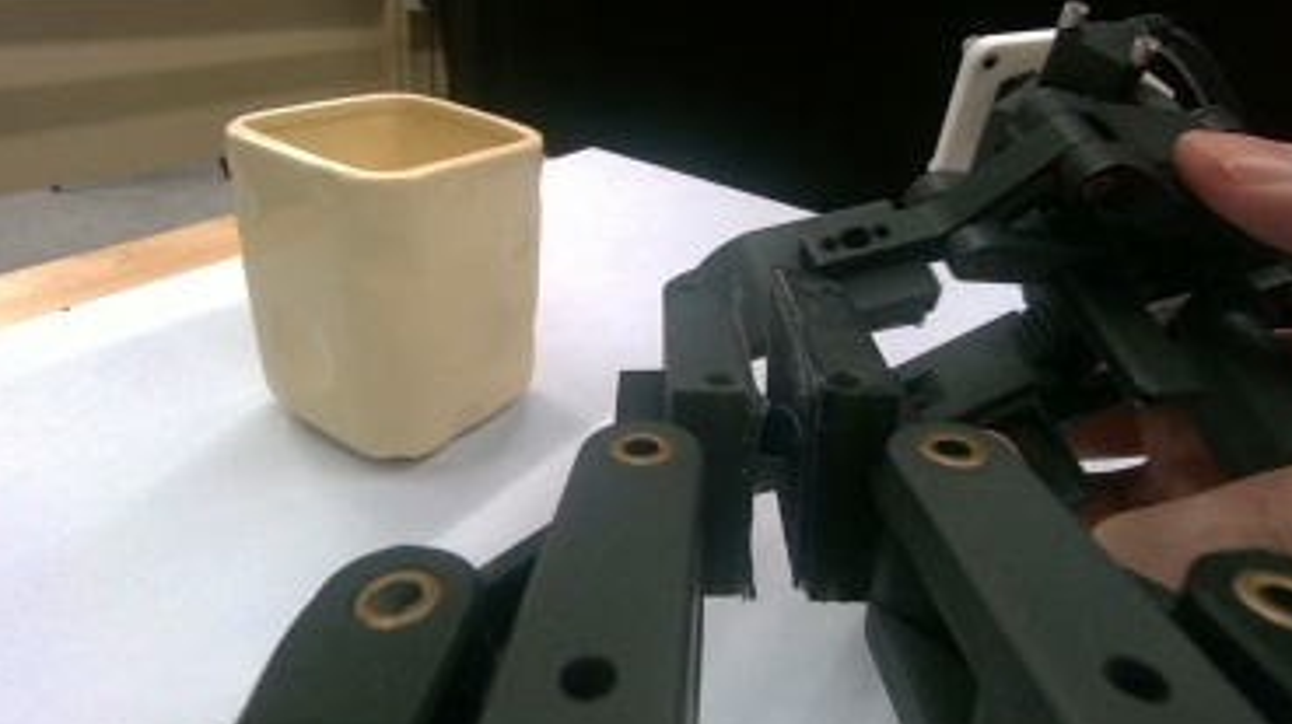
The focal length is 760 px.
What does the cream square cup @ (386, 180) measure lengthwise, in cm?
13.7
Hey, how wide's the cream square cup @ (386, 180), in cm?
9.7
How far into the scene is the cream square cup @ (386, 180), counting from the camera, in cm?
21.6
